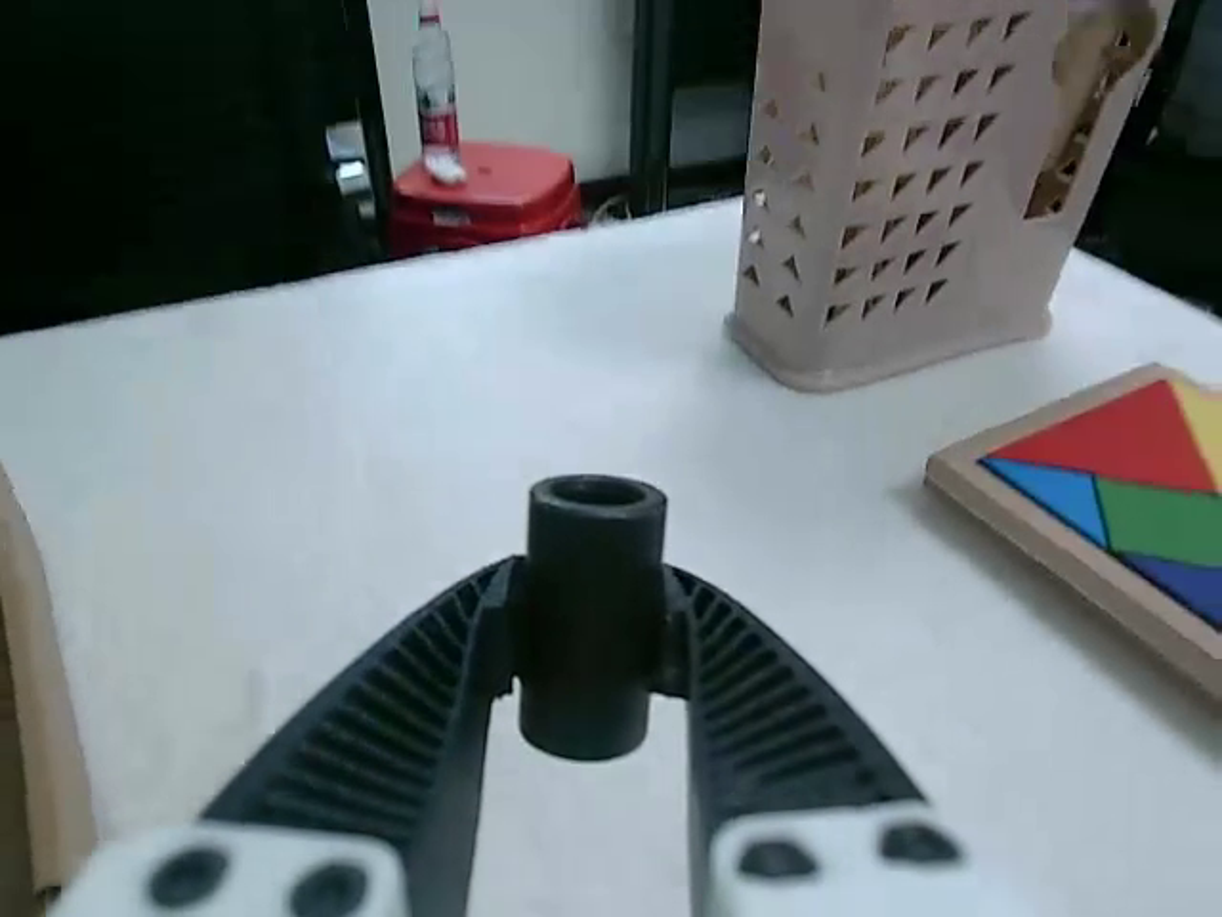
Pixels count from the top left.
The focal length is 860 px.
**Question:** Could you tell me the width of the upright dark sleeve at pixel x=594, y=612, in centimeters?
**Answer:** 2 cm.

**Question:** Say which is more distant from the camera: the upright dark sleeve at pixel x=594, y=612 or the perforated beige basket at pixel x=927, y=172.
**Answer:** The perforated beige basket.

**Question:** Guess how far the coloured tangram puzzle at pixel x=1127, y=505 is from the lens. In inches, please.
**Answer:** 11 in.

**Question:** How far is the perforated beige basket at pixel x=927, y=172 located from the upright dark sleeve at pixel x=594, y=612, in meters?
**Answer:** 0.24 m.

